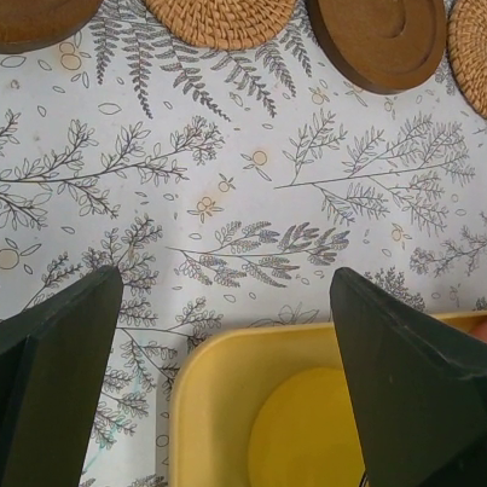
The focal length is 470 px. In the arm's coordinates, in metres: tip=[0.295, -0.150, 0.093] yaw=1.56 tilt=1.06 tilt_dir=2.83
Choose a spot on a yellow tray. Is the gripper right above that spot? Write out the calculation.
Yellow tray: pixel (228, 377)
Spot straight below the gripper: (146, 274)
Gap right in the image ≈ 0.043 m
Gap up in the image ≈ -0.052 m
Image right, in the arm's axes = (cos(yaw), sin(yaw)) = (cos(1.56), sin(1.56)) = (0.011, 1.000)
Image up, in the arm's axes = (-sin(yaw), cos(yaw)) = (-1.000, 0.011)
Move = gap right × image right + gap up × image up = 0.043 × (0.011, 1.000) + (-0.052) × (-1.000, 0.011) = (0.052, 0.042) m
New position = tip + move = (0.295, -0.150) + (0.052, 0.042) = (0.347, -0.108) m
Distance to move = √(0.052² + 0.042²) = 0.067 m
Lined up (within 0.02 m)? 0.067 ≥ 0.02, so no
